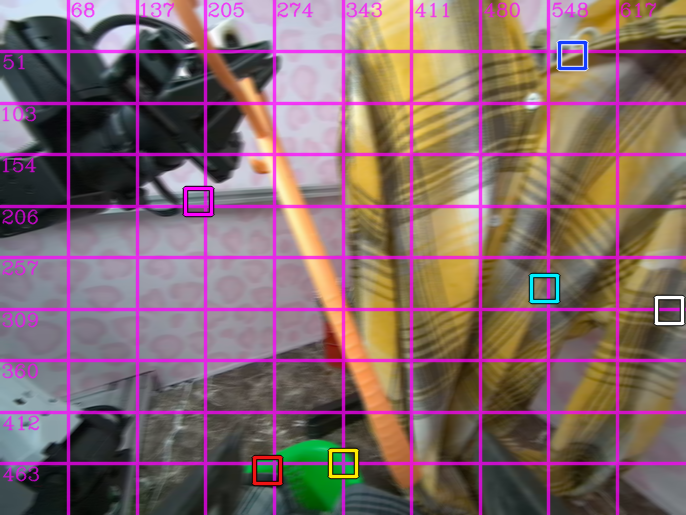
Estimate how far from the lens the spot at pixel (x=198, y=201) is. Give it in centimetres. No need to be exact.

about 64 centimeters

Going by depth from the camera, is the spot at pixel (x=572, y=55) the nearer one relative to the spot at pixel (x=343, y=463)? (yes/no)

yes

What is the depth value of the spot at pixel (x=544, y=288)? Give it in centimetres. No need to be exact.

about 34 centimeters

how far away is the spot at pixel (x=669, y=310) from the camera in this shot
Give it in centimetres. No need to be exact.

about 29 centimeters

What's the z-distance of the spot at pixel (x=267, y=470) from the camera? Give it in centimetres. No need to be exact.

about 40 centimeters

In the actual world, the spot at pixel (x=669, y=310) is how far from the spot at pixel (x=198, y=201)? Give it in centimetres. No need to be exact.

about 77 centimeters

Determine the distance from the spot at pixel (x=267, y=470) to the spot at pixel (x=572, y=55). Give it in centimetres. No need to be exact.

about 55 centimeters

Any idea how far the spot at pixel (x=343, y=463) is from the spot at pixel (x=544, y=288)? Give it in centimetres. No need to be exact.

about 34 centimeters

